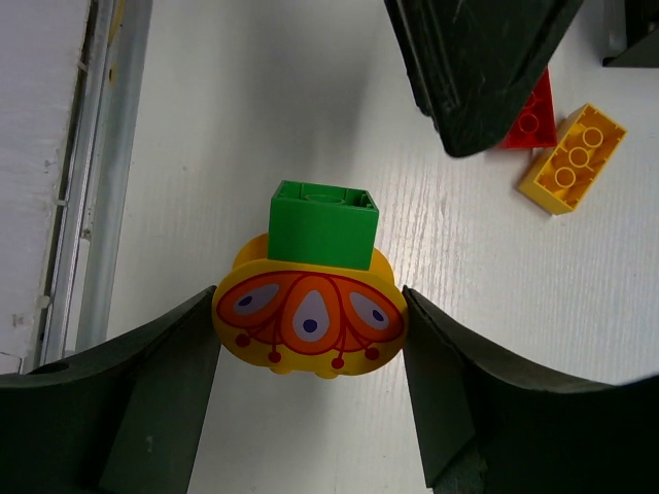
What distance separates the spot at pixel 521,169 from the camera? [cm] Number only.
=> 27.1
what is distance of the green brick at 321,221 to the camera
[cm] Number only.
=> 11.9
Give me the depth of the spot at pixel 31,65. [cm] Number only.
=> 26.1
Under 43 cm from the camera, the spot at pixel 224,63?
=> Yep
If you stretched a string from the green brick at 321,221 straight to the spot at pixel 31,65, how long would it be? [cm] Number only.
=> 26.5
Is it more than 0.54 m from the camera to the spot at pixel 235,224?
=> Nope
